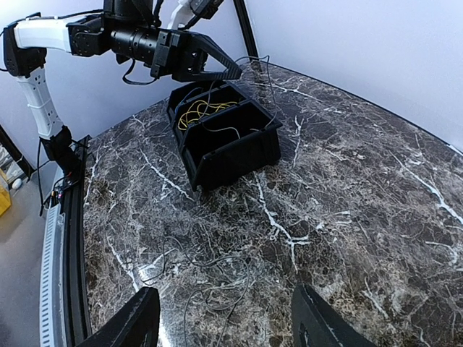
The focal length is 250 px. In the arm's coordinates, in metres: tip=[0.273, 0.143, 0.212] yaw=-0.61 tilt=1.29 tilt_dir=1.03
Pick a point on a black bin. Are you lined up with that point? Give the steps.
Black bin: pixel (218, 155)
Where the gripper would land if lowered vertically: below the picture
Gap right in the picture ≈ -0.046 m
Gap up in the picture ≈ 0.272 m
Picture right, in the arm's axes = (cos(yaw), sin(yaw)) = (cos(-0.61), sin(-0.61)) = (0.820, -0.573)
Picture up, in the arm's axes = (-sin(yaw), cos(yaw)) = (0.573, 0.820)
Move = gap right * picture right + gap up * picture up = -0.046 * (0.820, -0.573) + 0.272 * (0.573, 0.820) = (0.118, 0.249) m
Target = tip + move = (0.273, 0.143) + (0.118, 0.249) = (0.391, 0.392) m
Length of the move = sqrt(0.118^2 + 0.249^2) = 0.276 m
Lined up (within 0.02 m)? 0.276 >= 0.02, so no
